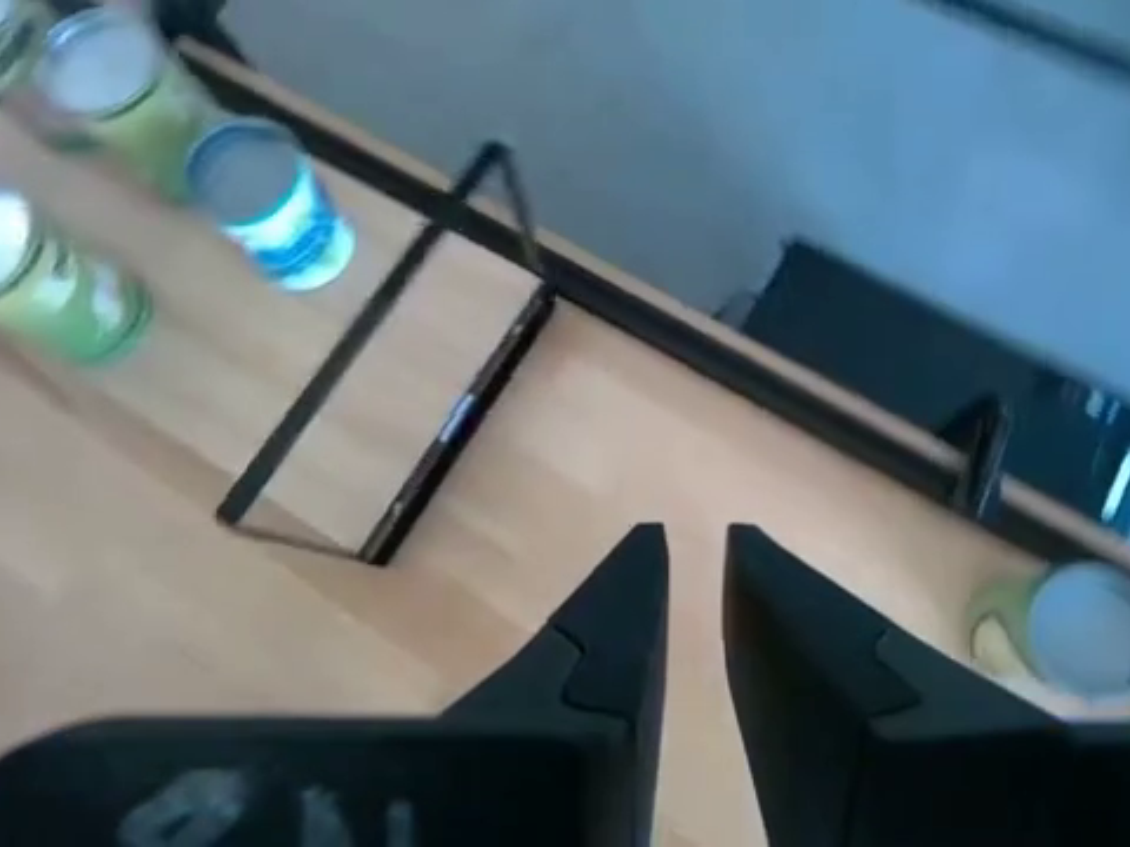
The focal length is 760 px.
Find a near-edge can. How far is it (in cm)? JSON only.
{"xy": [116, 83], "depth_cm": 41.4}
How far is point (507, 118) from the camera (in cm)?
149.2
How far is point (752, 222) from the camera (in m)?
1.398
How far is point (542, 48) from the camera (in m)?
1.527
